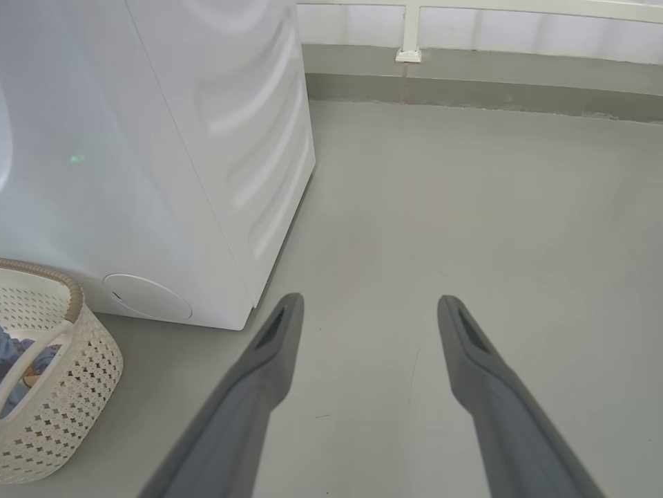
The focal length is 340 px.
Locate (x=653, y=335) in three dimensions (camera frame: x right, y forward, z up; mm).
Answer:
(421, 401, -114)

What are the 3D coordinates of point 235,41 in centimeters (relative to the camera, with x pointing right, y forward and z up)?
(-9.7, 34.8, 21.1)

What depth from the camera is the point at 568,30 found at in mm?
847

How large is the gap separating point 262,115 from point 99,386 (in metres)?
0.371

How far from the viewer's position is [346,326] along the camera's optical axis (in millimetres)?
462

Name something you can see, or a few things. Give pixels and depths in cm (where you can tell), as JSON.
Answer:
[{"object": "basket", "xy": [56, 387], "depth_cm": 34.1}, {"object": "white railing", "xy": [553, 7]}, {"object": "washing machine", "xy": [194, 173], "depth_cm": 31.3}]

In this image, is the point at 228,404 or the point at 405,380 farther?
the point at 405,380

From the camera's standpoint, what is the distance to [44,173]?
0.949ft

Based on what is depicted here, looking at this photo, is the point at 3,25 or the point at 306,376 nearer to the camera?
the point at 3,25

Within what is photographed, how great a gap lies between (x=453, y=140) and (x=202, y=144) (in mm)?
622

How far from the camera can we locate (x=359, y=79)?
891 mm

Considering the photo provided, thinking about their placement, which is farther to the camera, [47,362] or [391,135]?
[391,135]

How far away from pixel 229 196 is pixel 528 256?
44.7cm

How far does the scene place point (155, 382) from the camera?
0.435 metres

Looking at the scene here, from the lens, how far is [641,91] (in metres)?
0.749

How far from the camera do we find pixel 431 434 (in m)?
0.361

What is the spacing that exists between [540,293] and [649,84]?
0.778 meters

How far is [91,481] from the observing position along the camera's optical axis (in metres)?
0.367
